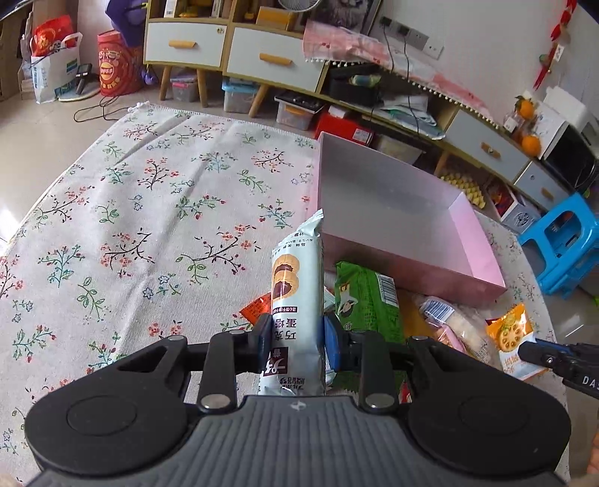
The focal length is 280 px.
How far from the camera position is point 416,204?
38.6cm

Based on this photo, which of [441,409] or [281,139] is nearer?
[441,409]

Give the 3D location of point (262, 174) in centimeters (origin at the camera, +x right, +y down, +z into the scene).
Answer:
(-4.2, -9.8, 32.8)

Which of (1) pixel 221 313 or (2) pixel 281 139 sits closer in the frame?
(1) pixel 221 313

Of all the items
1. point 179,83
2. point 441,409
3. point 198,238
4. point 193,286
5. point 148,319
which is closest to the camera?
point 441,409

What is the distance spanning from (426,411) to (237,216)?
0.827 ft

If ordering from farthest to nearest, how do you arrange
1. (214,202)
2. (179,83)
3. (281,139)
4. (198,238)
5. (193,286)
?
(179,83) > (281,139) > (214,202) > (198,238) > (193,286)

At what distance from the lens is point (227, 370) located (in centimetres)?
7.5

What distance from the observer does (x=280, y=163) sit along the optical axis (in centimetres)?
35.0

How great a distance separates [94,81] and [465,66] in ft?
6.04

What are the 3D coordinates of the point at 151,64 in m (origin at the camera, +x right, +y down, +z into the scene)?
(-0.651, -0.846, 0.902)

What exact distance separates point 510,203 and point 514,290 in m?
1.10

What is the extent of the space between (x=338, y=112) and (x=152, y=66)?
2.832 ft

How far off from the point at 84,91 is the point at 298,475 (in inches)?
65.55

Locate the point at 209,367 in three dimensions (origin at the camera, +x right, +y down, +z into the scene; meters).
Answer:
(-0.026, 0.033, 0.075)

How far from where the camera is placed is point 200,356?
92 millimetres

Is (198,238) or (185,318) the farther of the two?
(198,238)

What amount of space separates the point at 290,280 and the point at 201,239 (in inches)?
5.47

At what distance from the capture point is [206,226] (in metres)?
0.26

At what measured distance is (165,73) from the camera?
2.976ft

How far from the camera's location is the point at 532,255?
106.3 cm

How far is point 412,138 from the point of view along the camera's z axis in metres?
1.00

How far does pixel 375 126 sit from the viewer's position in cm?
98.5
